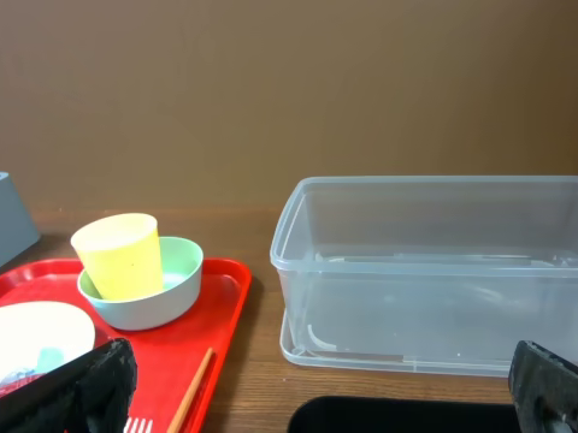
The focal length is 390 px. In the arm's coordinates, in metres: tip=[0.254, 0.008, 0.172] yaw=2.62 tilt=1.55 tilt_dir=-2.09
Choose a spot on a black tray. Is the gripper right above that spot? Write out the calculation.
Black tray: pixel (330, 414)
Going straight down, the gripper lands: below the image
Error right in the image ≈ -0.001 m
Error up in the image ≈ 0.100 m
Image right, in the arm's axes = (cos(yaw), sin(yaw)) = (cos(2.62), sin(2.62)) = (-0.867, 0.498)
Image up, in the arm's axes = (-sin(yaw), cos(yaw)) = (-0.498, -0.867)
Move = error right × image right + error up × image up = -0.001 × (-0.867, 0.498) + 0.100 × (-0.498, -0.867) = (-0.049, -0.087) m
Goal = tip + move = (0.254, 0.008) + (-0.049, -0.087) = (0.205, -0.079) m
Length of the move = √((-0.049)² + (-0.087)²) = 0.100 m
Lined up (within 0.02 m)? 0.100 ≥ 0.02, so no
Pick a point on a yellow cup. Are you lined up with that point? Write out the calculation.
Yellow cup: pixel (116, 244)
Going straight down, the gripper lands: below the image
Error right in the image ≈ -0.201 m
Error up in the image ≈ 0.248 m
Image right, in the arm's axes = (cos(yaw), sin(yaw)) = (cos(2.62), sin(2.62)) = (-0.867, 0.498)
Image up, in the arm's axes = (-sin(yaw), cos(yaw)) = (-0.498, -0.867)
Move = error right × image right + error up × image up = -0.201 × (-0.867, 0.498) + 0.248 × (-0.498, -0.867) = (0.051, -0.315) m
Goal = tip + move = (0.254, 0.008) + (0.051, -0.315) = (0.305, -0.307) m
Length of the move = √(0.051² + (-0.315)²) = 0.319 m
Lined up (within 0.02 m)? 0.319 ≥ 0.02, so no
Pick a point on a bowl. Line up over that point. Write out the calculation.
Bowl: pixel (148, 312)
Going straight down, the gripper lands: below the image
Error right in the image ≈ -0.167 m
Error up in the image ≈ 0.212 m
Image right, in the arm's axes = (cos(yaw), sin(yaw)) = (cos(2.62), sin(2.62)) = (-0.867, 0.498)
Image up, in the arm's axes = (-sin(yaw), cos(yaw)) = (-0.498, -0.867)
Move = error right × image right + error up × image up = -0.167 × (-0.867, 0.498) + 0.212 × (-0.498, -0.867) = (0.039, -0.267) m
Goal = tip + move = (0.254, 0.008) + (0.039, -0.267) = (0.293, -0.259) m
Length of the move = √(0.039² + (-0.267)²) = 0.270 m
Lined up already (within 0.02 m)? 0.270 ≥ 0.02, so no
